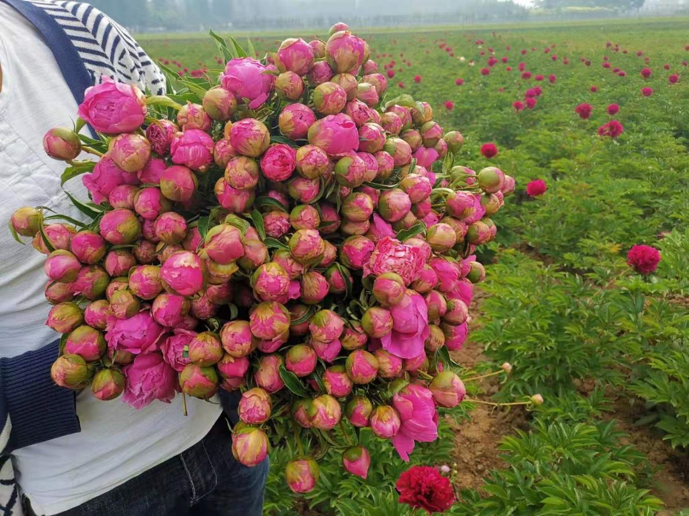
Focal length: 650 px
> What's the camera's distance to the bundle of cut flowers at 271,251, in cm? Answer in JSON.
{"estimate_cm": 65.6}
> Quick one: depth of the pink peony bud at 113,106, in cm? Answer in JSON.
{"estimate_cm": 61.7}
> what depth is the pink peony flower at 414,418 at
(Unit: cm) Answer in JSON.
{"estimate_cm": 66.9}
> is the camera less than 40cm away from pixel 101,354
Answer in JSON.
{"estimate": false}
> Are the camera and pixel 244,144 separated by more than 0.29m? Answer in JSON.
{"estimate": true}
